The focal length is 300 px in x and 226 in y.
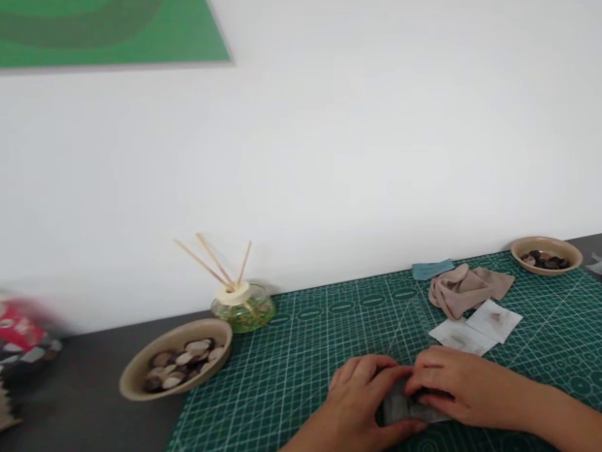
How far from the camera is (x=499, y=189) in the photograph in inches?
43.50

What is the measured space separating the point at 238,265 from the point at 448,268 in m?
0.331

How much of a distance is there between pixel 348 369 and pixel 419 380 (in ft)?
0.277

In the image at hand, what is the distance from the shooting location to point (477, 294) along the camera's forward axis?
39.5 cm

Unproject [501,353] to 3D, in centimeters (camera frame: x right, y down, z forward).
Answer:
(24.2, 21.7, 33.4)

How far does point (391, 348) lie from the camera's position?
0.401 metres

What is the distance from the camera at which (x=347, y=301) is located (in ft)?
1.652

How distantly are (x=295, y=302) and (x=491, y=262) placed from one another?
348 mm

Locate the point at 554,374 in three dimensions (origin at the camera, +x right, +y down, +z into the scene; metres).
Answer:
(0.282, 0.235, 0.289)

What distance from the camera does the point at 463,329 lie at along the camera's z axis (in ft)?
1.253

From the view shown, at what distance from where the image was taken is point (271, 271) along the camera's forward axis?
531mm

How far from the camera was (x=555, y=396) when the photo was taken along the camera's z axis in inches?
9.07

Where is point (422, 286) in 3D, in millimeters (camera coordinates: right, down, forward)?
(195, 136, 479)

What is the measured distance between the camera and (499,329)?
1.183 feet

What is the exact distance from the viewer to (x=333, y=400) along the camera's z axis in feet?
1.111
